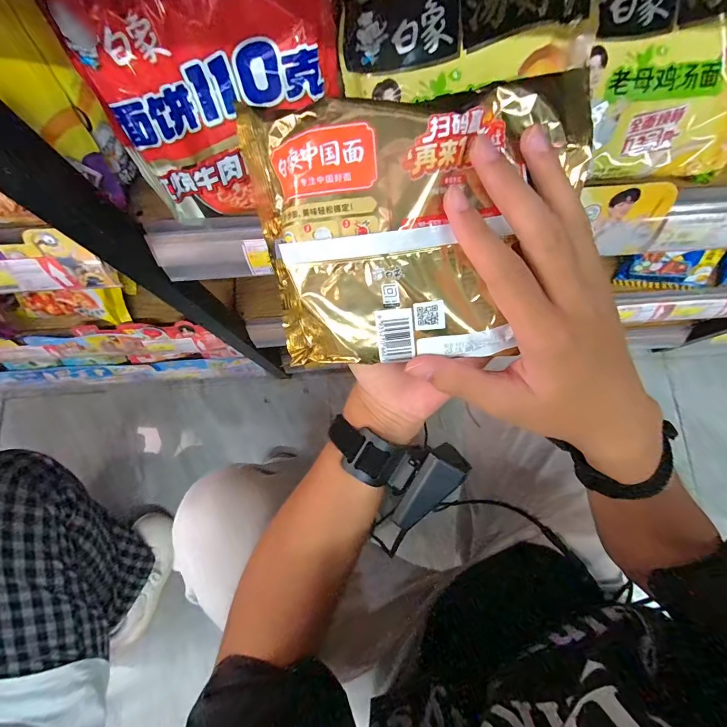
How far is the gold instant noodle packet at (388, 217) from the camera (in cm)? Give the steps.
Edge pixels: (241, 153), (591, 153)
True span ≈ 18.7 cm
Span in the image = 591 − 241 = 350 px
Focal length ≈ 360 px
Depth = focal length × true span / span in the image = 360 × 18.7 / 350 = 19.2 cm
